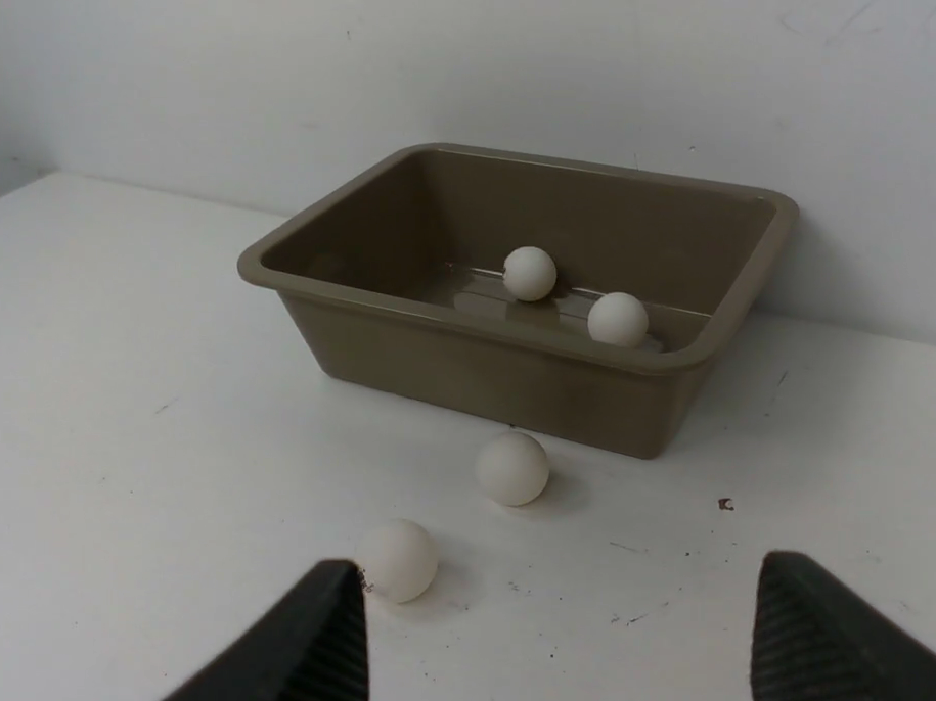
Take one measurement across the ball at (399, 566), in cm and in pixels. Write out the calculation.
True size: about 3.9 cm
Edge pixels: (385, 523), (411, 599)
Apparent size = sqrt((411 - 385)^2 + (599 - 523)^2) = 80 px
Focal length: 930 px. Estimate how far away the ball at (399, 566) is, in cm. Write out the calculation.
Depth = focal length * true size / apparent size = 930 * 3.9 / 80 = 45.3 cm
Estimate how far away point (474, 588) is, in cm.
47.5
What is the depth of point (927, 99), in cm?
56.0
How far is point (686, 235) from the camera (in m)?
0.647
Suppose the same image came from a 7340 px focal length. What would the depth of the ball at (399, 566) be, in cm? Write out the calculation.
Depth = focal length * true size / apparent size = 7340 * 3.9 / 80 = 357.8 cm
